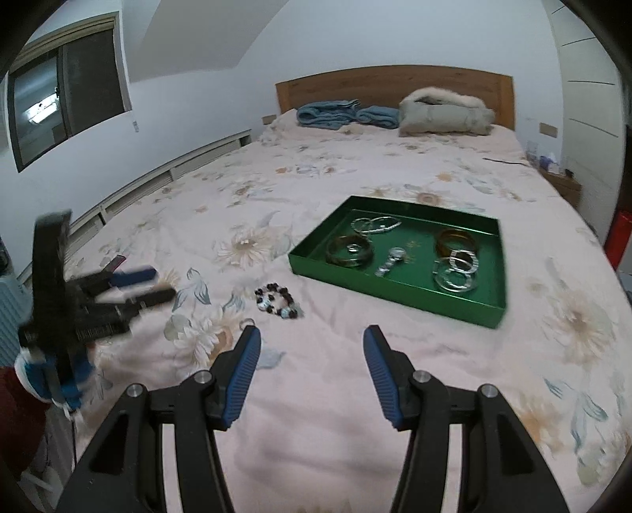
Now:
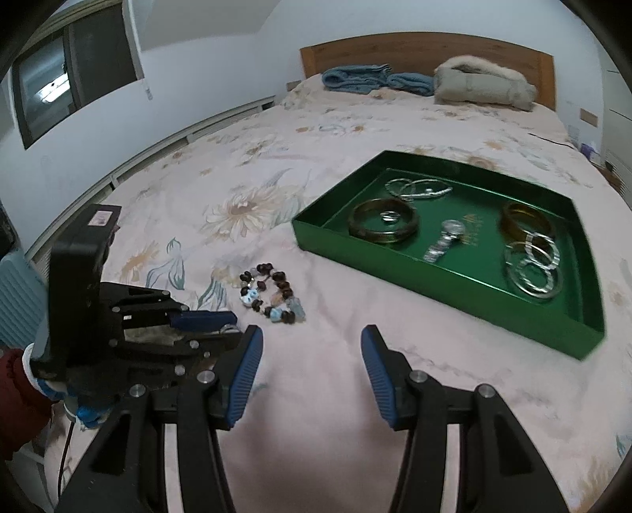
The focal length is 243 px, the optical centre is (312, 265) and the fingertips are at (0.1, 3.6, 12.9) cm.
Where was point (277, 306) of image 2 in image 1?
[284, 308]
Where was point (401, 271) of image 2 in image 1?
[361, 283]
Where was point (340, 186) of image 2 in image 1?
[319, 228]
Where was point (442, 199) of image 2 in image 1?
[392, 231]
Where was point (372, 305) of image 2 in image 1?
[344, 305]
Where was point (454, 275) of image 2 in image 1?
[396, 283]
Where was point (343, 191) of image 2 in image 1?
[321, 230]
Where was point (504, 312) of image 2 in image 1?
[427, 301]
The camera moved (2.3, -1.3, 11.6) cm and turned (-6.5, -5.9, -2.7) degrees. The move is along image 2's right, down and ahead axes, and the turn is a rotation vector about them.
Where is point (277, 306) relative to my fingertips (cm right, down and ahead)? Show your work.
In image 1: (284, 308)
Lens distortion: small
Corrected for the turn = (284, 308) rotated by (6.5, 5.9, 2.7) degrees = (308, 279)
Disparity in x = 308 − 277 = 31 px
Pixels from centre = 308 − 312 = -4 px
Depth = (focal length × move right − pixels from centre × move ahead) / disparity = (243 × 2.3 − (-4) × 11.6) / 31 = (558.9 − (-46.4)) / 31 = 605.3 / 31 = 19.5 cm
Right of the camera = (x − centre x) × depth / focal length = (277 − 312) × 19.5 / 243 = -2.8 cm
Down from the camera = (y − centre y) × depth / focal length = (306 − 265) × 19.5 / 243 = 3.3 cm
Offset = (right, down, depth) − fingertips = (-2.8, 3.3, 19.5) − (0.1, 3.6, 12.9) = (-2.9, -0.3, 6.6) cm
Is that point where the fingertips would close? no
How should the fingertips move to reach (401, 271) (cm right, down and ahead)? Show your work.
In image 1: (361, 283)
Lens distortion: too large to triangulate
Depth ≈ 17.4 cm
Right of the camera ≈ 6.6 cm
Down from the camera ≈ 0.4 cm
Offset = (right, down, depth) − fingertips = (6.6, 0.4, 17.4) − (0.1, 3.6, 12.9) = (6.5, -3.2, 4.5) cm
Is that point where the fingertips would close? no
